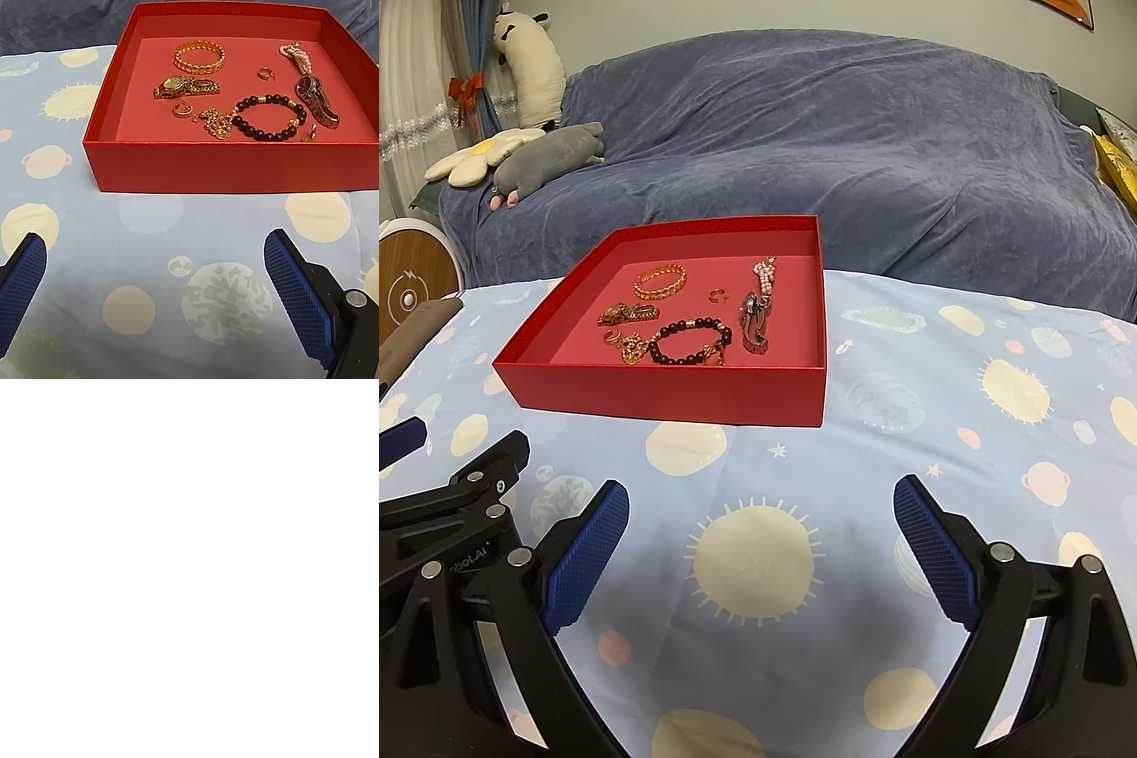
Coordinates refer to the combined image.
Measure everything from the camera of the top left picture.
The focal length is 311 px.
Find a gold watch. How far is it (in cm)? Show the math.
Pixel: (185, 87)
Opposite edges: (155, 89), (217, 82)
Size in pixels = √((217 - 155)² + (89 - 82)²) = 62 px
Actual size ≈ 6.0 cm
Distance from the camera = focal length · actual size / size in pixels = 311 · 6.0 / 62 = 30.1 cm
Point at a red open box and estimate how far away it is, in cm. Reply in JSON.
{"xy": [254, 168], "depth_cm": 18.5}
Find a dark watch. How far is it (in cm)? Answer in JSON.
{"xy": [317, 100], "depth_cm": 25.1}
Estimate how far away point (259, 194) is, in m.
0.204
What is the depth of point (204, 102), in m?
0.277
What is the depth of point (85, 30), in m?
0.762
